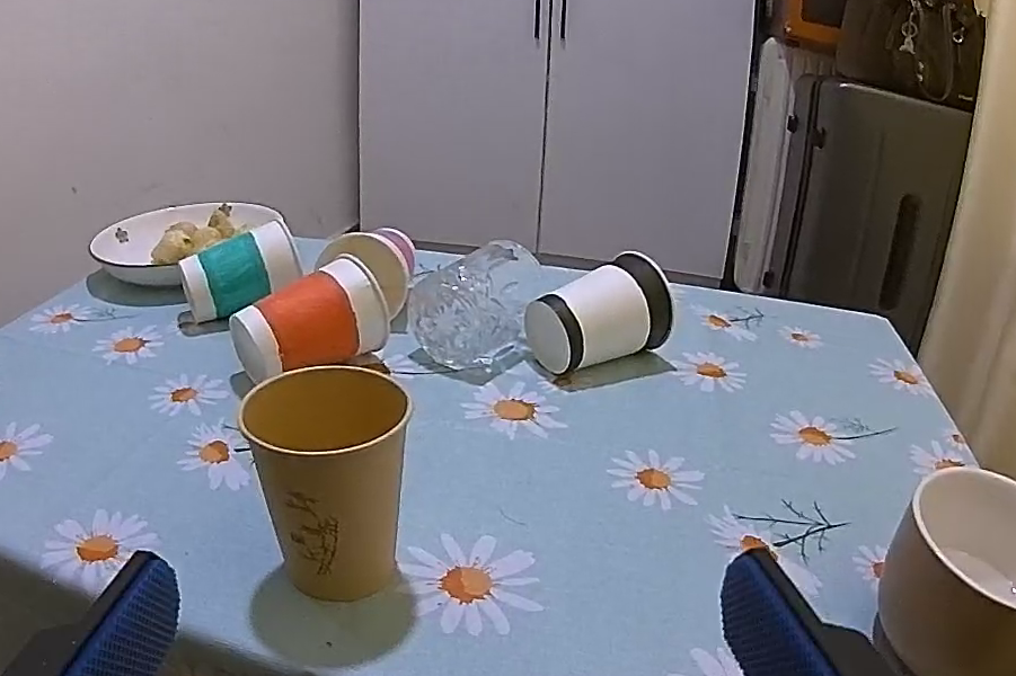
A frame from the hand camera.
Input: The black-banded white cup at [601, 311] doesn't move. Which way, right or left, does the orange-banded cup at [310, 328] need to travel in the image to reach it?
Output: right
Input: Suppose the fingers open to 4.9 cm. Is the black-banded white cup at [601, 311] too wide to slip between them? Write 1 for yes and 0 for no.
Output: 1
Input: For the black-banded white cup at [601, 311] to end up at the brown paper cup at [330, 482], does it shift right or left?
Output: left
